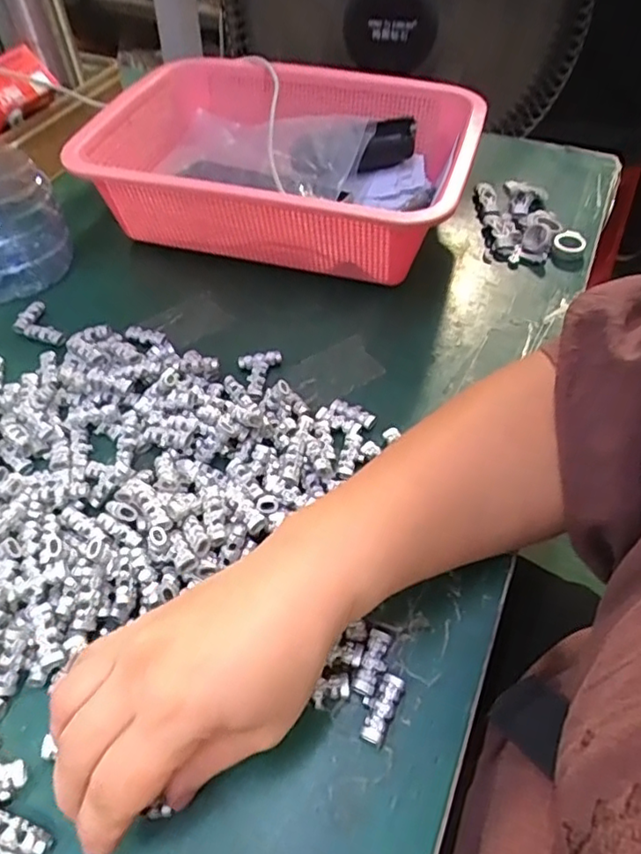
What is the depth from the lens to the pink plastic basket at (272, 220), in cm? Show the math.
Edge pixels: (74, 134), (460, 198)
Actual size parallel to the image plane ≈ 33.0 cm
Size in pixels = √((460 − 74)² + (198 − 134)²) = 391 px
Focal length ≈ 610 px
Distance from the camera = focal length × actual size / size in pixels = 610 × 33.0 / 391 = 51.5 cm
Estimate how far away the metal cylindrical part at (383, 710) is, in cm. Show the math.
Edge pixels: (392, 674), (364, 741)
Actual size parallel to the image plane ≈ 3.3 cm
Size in pixels = √((392 − 364)² + (741 − 674)²) = 73 px
Distance from the camera = focal length × actual size / size in pixels = 610 × 3.3 / 73 = 27.6 cm
